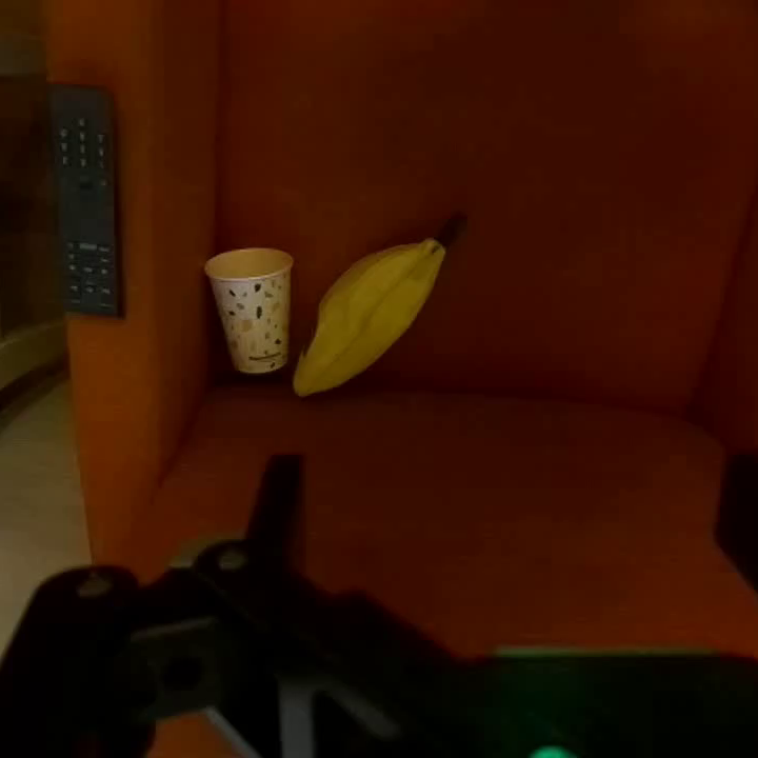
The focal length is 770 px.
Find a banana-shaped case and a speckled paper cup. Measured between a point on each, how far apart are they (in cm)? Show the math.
Banana-shaped case: at (370, 318), depth ~ 77.1 cm
Speckled paper cup: at (255, 315), depth ~ 77.1 cm
Offset across the image ~ 11.5 cm
Depth offset = 77.1 - 77.1 = 0.0 cm
Straight-line distance = sqrt(offset across the image**2 + depth offset**2) = sqrt(11.5**2 + 0.0**2) = 11.5 cm
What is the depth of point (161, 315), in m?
0.653
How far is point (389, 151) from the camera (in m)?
0.782
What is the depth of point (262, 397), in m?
0.831
